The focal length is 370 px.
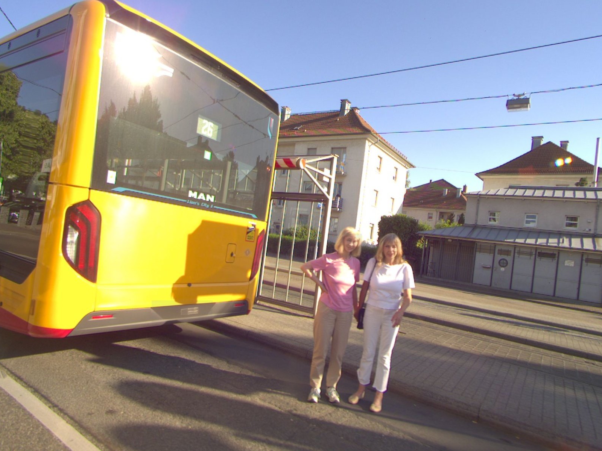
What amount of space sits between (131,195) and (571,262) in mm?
21319

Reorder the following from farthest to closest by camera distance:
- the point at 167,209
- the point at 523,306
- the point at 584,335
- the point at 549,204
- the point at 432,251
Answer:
the point at 432,251, the point at 549,204, the point at 523,306, the point at 584,335, the point at 167,209

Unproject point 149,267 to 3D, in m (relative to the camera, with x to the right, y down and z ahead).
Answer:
(-1.42, 0.38, 3.59)

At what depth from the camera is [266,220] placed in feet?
16.2

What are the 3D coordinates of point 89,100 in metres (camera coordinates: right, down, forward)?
(-1.71, -0.97, 3.14)

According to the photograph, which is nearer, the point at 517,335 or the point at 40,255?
the point at 40,255

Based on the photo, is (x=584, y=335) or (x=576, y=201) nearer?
(x=584, y=335)

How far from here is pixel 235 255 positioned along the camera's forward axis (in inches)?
177

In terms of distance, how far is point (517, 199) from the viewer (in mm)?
21489

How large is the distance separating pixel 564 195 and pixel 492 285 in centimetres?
655

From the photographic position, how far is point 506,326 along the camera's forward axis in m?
8.32

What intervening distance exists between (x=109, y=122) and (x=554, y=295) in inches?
849

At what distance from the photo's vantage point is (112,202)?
10.8ft

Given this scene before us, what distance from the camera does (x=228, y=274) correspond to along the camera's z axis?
4.41m

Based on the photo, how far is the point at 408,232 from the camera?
25047 millimetres

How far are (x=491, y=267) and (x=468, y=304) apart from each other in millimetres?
9979

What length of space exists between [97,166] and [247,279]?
2.16 metres

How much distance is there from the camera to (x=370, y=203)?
3179cm

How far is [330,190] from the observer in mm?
6394

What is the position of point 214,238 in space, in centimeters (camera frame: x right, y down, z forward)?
(-95, 14, 419)

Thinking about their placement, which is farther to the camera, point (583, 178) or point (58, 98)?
point (583, 178)

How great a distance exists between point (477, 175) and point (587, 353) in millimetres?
34529

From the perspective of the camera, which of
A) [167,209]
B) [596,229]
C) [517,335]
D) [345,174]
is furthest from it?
[345,174]
